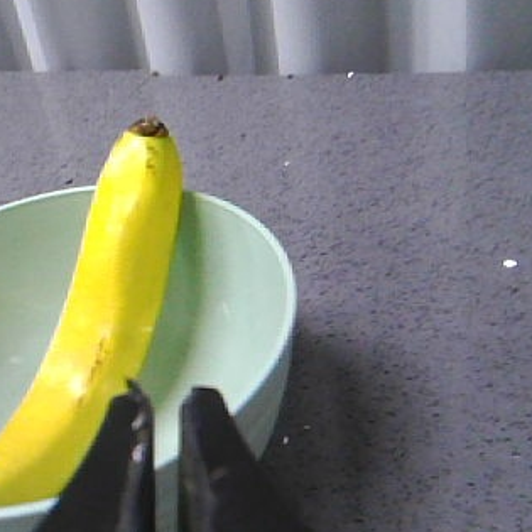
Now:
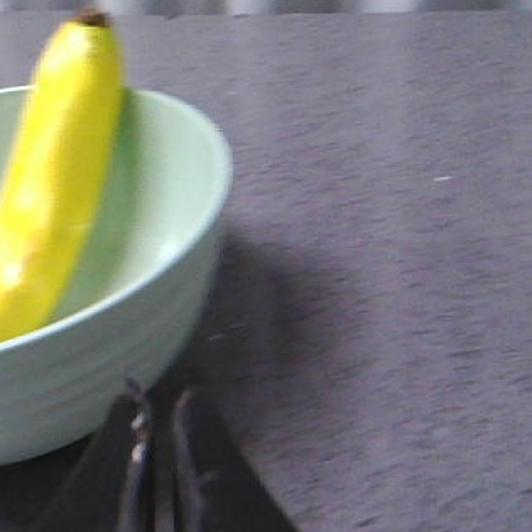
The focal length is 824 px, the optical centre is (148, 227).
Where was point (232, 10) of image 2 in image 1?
[281, 70]
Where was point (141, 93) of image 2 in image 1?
[200, 196]
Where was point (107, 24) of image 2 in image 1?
[164, 133]
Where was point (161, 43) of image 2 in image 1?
[212, 106]
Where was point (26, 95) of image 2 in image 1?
[88, 196]
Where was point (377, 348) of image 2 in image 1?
[452, 457]
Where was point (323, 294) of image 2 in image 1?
[392, 394]
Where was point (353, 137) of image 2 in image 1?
[414, 214]
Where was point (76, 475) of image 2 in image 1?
on the gripper
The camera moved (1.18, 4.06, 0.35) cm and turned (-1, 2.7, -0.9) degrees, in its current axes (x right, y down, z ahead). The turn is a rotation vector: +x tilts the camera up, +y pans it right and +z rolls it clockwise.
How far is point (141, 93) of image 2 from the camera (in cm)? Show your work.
Match in image 1: (200, 196)
Lens distortion: small
With the camera's turn undone = (200, 196) rotated by (1, -2.7, 0.9) degrees = (162, 182)
Disparity in y = 182 − 93 = 89 px
Pixels from centre = 182 − 227 = -45 px
Depth = (focal length × move down − pixels from centre × move ahead) ÷ disparity = (824 × 4.06 − (-45) × 0.35) ÷ 89 = (3345.44 − (-15.75)) ÷ 89 = 3361.19 ÷ 89 = 37.8 cm
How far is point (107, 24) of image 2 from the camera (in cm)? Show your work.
Match in image 1: (164, 133)
Lens distortion: small
With the camera's turn undone = (164, 133) rotated by (1, -2.7, 0.9) degrees = (127, 118)
Disparity in y = 118 − 24 = 94 px
Pixels from centre = 118 − 227 = -109 px
Depth = (focal length × move down − pixels from centre × move ahead) ÷ disparity = (824 × 4.06 − (-109) × 0.35) ÷ 94 = (3345.44 − (-38.15)) ÷ 94 = 3383.59 ÷ 94 = 36.0 cm
